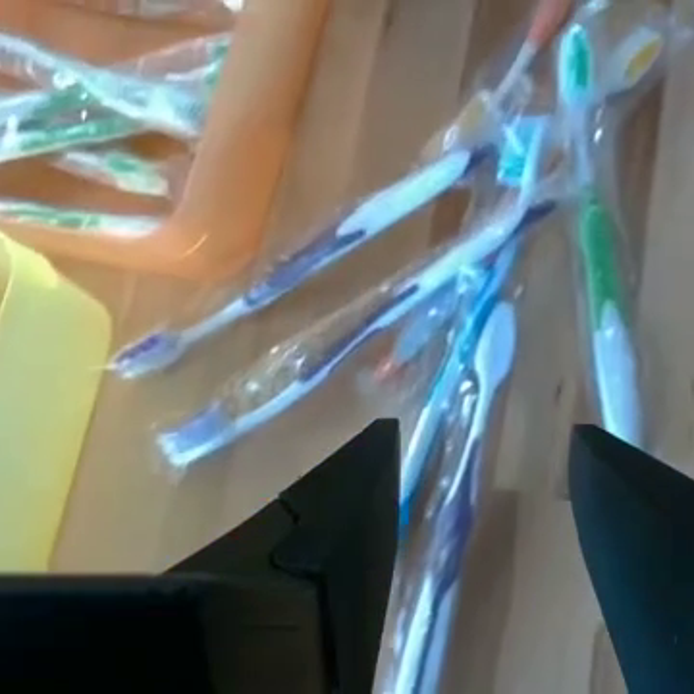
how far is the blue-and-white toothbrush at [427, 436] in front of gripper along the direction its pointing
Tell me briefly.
Estimated 111 millimetres.
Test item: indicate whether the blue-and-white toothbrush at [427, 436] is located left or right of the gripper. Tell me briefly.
I'd say left.
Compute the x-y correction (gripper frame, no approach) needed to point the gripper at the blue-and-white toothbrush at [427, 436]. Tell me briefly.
Move 11 millimetres to the left and 53 millimetres down.
